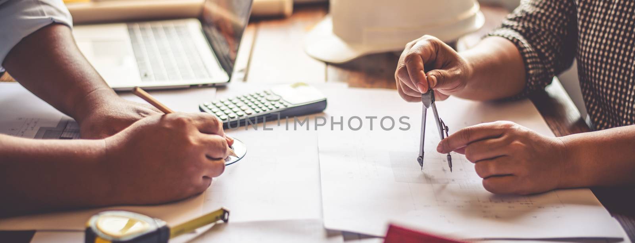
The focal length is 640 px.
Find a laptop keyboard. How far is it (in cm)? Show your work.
Position in the image: (166, 52)
Edges: (127, 30), (209, 77)
Size in pixels = √((209 - 127)² + (77 - 30)²) = 95 px
True size ≈ 14.9 cm
Depth = focal length × true size / size in pixels = 640 × 14.9 / 95 = 100.4 cm
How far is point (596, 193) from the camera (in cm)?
70.6
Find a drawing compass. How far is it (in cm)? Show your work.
Position in the image: (439, 122)
Edges: (428, 90), (450, 171)
Size in pixels = √((450 - 428)² + (171 - 90)²) = 84 px
True size ≈ 9.6 cm
Depth = focal length × true size / size in pixels = 640 × 9.6 / 84 = 73.1 cm
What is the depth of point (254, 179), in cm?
71.5
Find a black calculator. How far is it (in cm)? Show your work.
Position in the image: (267, 105)
Edges: (201, 110), (326, 98)
Size in pixels = √((326 - 201)² + (110 - 98)²) = 126 px
True size ≈ 16.5 cm
Depth = focal length × true size / size in pixels = 640 × 16.5 / 126 = 83.8 cm
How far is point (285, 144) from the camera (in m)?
0.79
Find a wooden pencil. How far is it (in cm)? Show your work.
Position in the image: (160, 106)
Edges: (133, 88), (235, 154)
Size in pixels = √((235 - 133)² + (154 - 88)²) = 121 px
True size ≈ 13.1 cm
Depth = focal length × true size / size in pixels = 640 × 13.1 / 121 = 69.3 cm
